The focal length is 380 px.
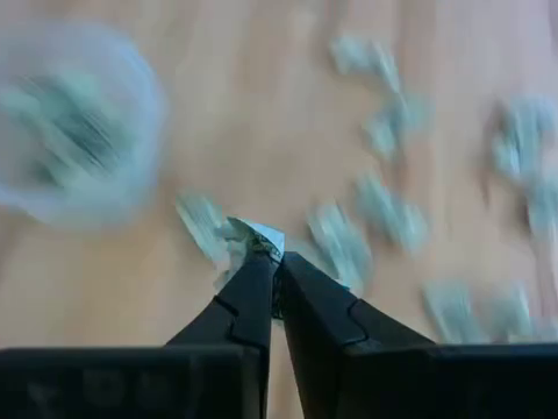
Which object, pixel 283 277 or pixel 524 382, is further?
pixel 283 277

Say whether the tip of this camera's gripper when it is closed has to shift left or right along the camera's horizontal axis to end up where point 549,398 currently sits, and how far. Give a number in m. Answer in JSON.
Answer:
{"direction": "right", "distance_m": 0.026}

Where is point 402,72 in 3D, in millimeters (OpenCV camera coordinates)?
(104, -116, 330)

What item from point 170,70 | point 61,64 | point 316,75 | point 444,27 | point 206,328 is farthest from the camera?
point 444,27

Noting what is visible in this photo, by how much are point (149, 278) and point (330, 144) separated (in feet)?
0.53

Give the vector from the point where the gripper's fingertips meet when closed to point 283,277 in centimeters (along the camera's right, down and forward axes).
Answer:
(0.0, -0.1, -1.2)

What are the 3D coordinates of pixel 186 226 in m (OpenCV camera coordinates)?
(-0.061, 0.011, 0.246)

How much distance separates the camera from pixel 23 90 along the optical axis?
20.9cm

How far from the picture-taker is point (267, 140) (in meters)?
0.28

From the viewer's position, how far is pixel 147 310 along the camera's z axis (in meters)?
0.22

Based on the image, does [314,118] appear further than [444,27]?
No

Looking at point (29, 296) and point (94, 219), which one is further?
point (94, 219)

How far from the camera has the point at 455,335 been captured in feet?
0.79

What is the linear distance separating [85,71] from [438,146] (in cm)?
25.6

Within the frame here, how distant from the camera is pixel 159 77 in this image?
0.29 m

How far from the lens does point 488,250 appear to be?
0.28 meters

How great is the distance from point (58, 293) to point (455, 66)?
1.174 feet

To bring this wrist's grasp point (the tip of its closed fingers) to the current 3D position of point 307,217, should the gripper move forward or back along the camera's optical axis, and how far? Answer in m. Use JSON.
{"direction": "forward", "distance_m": 0.155}

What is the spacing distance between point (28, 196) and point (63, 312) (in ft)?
0.30

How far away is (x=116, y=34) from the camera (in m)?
0.30

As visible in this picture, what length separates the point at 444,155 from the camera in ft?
0.99

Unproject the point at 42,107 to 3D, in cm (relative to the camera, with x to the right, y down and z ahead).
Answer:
(-14.2, -6.1, 21.5)

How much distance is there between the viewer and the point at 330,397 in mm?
67

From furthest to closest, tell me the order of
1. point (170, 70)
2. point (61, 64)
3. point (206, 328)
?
point (170, 70) > point (61, 64) > point (206, 328)

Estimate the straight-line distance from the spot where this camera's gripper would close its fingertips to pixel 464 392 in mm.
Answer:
73

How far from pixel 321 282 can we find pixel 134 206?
0.635 feet

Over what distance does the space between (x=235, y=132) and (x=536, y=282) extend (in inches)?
9.21
